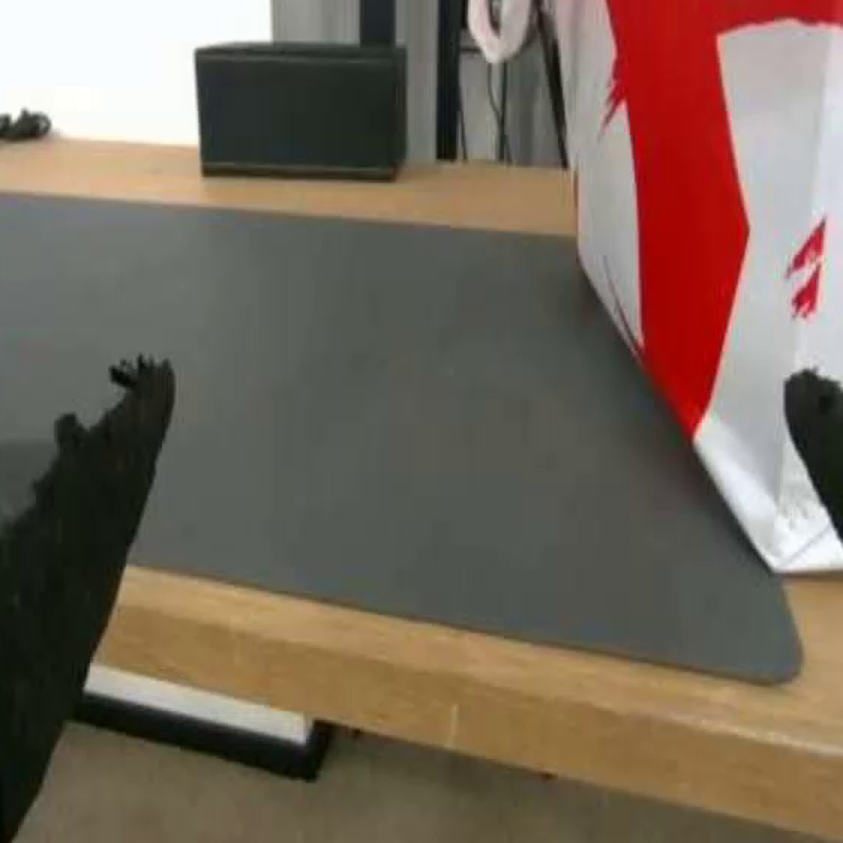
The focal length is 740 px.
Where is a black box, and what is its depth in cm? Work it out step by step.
Location: (287, 107)
Endpoints: (198, 111), (404, 111)
Apparent size = 404 - 198 = 206 px
Real size: about 20.5 cm
Distance = focal length * real size / apparent size = 740 * 20.5 / 206 = 73.6 cm
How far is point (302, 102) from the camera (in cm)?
71.8
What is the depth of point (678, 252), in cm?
26.0
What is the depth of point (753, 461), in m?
0.243
